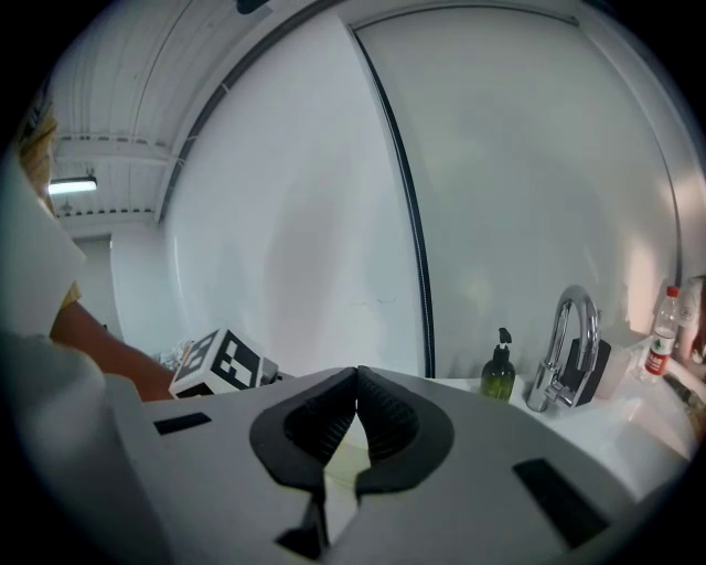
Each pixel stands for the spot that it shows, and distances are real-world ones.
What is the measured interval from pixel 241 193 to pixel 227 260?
32.1 cm

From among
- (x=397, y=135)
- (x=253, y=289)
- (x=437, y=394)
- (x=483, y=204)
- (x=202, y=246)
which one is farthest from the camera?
(x=202, y=246)

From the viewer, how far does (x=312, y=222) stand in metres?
0.439

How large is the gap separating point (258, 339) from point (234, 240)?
0.453 m

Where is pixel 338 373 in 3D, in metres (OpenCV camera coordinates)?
(-0.010, 0.054, 0.091)

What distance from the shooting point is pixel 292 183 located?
1.495 feet

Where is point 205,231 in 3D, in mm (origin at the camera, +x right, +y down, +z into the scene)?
(-929, -320, 810)

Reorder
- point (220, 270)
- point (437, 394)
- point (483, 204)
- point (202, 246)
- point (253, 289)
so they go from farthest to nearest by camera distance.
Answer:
point (202, 246) > point (220, 270) > point (253, 289) > point (483, 204) > point (437, 394)

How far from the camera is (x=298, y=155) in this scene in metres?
0.436

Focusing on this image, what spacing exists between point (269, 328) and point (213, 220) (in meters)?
0.723

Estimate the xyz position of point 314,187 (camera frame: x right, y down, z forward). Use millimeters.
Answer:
(-111, -267, 422)

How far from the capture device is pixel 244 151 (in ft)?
1.873

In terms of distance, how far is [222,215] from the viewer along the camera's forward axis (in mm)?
685

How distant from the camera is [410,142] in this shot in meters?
0.450

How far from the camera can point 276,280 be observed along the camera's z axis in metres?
0.536

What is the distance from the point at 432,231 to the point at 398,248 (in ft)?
0.670

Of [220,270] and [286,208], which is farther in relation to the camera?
[220,270]

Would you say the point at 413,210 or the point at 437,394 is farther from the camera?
the point at 413,210

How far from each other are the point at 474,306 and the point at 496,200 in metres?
0.329

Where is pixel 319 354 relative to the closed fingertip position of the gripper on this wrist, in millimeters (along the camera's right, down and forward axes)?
(-104, 175, 389)

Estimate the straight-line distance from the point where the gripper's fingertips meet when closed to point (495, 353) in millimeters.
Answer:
317

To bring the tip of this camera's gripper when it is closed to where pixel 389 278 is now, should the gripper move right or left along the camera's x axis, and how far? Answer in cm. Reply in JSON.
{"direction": "right", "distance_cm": 8.6}

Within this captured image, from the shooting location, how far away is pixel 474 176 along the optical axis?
15.40 inches

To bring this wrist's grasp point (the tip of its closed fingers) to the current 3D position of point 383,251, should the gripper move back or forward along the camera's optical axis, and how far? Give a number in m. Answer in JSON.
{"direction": "forward", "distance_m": 0.259}

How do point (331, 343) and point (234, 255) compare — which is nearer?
point (331, 343)

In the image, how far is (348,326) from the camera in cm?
43.3

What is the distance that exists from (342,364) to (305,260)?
32.4cm
